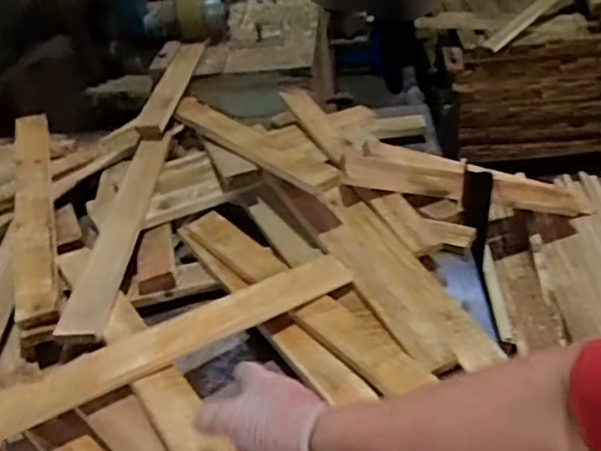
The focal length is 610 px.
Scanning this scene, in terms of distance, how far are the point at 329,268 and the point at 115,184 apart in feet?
1.598

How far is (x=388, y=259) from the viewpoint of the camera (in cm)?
85.2

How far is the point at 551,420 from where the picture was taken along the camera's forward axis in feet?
1.216

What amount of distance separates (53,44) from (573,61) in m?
1.672

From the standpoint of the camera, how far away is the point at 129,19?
4.766 ft

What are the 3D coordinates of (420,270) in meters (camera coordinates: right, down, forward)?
(0.167, 0.062, 0.842)

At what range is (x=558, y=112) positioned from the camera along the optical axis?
2.168 meters

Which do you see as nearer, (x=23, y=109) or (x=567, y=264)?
(x=567, y=264)

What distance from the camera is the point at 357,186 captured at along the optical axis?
94.5 centimetres

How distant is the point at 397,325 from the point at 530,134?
5.547 feet

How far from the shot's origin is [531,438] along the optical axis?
1.232 feet

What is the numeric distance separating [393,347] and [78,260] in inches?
18.18

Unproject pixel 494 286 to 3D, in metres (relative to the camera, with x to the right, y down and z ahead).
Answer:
(0.332, 0.105, 1.034)

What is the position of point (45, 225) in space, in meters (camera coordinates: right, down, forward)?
(-0.378, 0.000, 0.919)

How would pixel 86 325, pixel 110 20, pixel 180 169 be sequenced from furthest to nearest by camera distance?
1. pixel 110 20
2. pixel 180 169
3. pixel 86 325

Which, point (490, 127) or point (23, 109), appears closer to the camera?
point (23, 109)

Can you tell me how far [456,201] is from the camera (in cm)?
99.8

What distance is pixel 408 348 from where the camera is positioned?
0.728m

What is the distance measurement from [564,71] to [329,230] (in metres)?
1.542

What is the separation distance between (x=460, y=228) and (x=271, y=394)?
50.2 centimetres

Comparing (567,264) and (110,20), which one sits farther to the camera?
(110,20)

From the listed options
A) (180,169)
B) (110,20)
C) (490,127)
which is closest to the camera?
(180,169)

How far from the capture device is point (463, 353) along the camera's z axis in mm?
730
